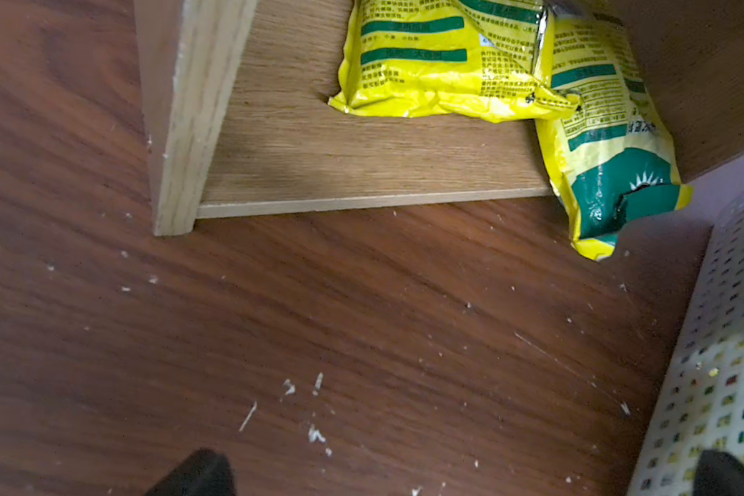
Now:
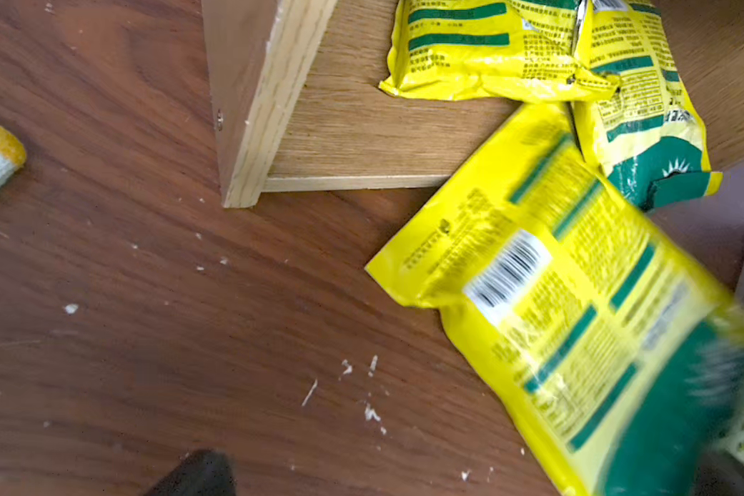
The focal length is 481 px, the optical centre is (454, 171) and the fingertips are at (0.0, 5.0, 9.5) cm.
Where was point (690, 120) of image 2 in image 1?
[656, 132]
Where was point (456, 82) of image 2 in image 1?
[411, 99]
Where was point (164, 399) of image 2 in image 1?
[83, 433]
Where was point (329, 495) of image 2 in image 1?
out of view
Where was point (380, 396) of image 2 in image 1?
[325, 415]
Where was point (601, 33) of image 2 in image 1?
[562, 40]
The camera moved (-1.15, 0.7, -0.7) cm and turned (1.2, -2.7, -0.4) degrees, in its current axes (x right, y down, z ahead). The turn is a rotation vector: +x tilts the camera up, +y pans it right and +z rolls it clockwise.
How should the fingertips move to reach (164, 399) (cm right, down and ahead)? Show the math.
Same point in image 1: (83, 433)
Lens distortion: small
Without the rotation = (83, 433) rotated by (-1.2, 2.7, 0.4) degrees = (112, 434)
Parallax in x = 112 - 164 = -52 px
Pixels from centre = 112 - 454 = -342 px
Depth = (focal length · move right - pixels from centre · move ahead) / parallax = (481 · (-1.15) - (-342) · (-0.7)) / (-52) = (-553.15 - 239.4) / (-52) = -792.55 / (-52) = 15.2 cm
Right of the camera ≈ -9.2 cm
Down from the camera ≈ 6.7 cm
Offset = (right, down, depth) - fingertips = (-9.2, 6.7, 15.2) - (0.0, 5.0, 9.5) = (-9.2, 1.7, 5.7) cm
Between the fingers? no
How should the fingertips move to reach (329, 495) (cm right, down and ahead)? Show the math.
Same point in image 1: out of view, so can't triangulate
Depth by eye ≈ 16.4 cm
Right of the camera ≈ -4.3 cm
Down from the camera ≈ 10.3 cm
Offset = (right, down, depth) - fingertips = (-4.3, 10.3, 16.4) - (0.0, 5.0, 9.5) = (-4.3, 5.3, 6.9) cm
Between the fingers? no
